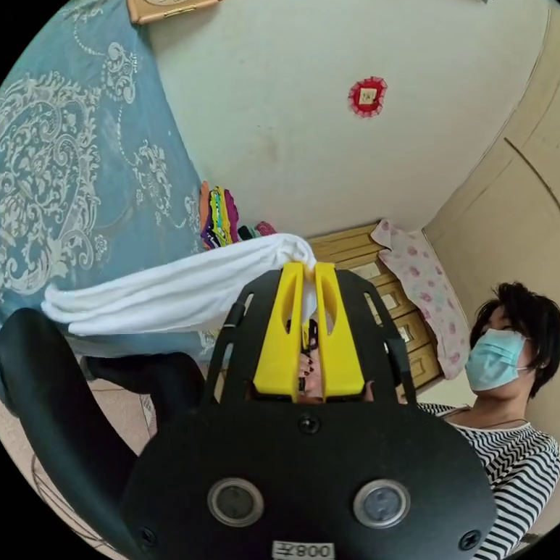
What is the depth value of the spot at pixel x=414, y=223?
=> 3.095m
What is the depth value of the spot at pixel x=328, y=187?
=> 1.978m
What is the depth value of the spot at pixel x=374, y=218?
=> 2.718m
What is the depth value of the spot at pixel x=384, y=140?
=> 1.460m
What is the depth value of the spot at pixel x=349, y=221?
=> 2.649m
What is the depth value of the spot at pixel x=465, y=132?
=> 1.287m
